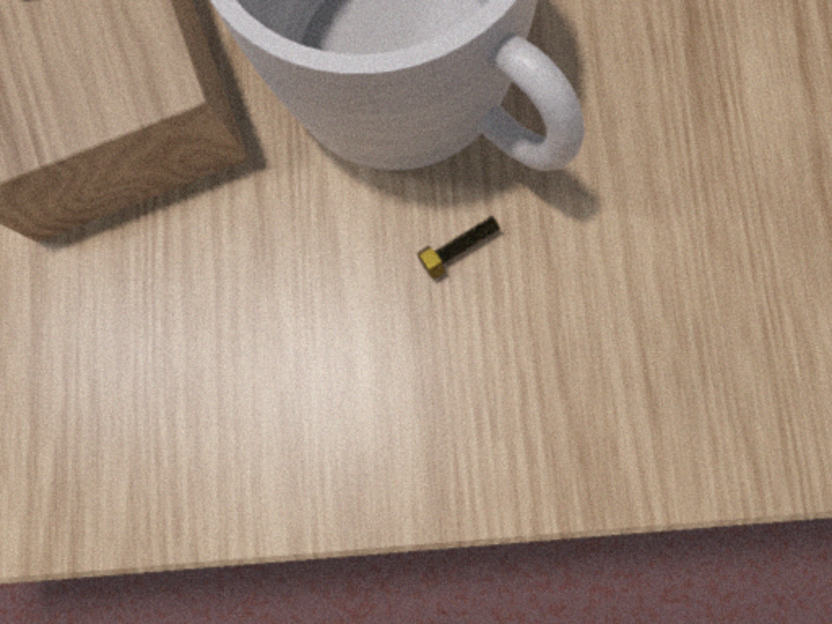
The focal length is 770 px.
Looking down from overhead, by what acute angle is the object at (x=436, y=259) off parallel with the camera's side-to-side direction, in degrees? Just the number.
32
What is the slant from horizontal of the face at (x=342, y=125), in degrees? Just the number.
85
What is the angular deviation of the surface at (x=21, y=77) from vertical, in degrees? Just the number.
90
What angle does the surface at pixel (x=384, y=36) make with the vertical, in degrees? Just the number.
90
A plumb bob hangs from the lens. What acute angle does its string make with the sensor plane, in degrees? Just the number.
78
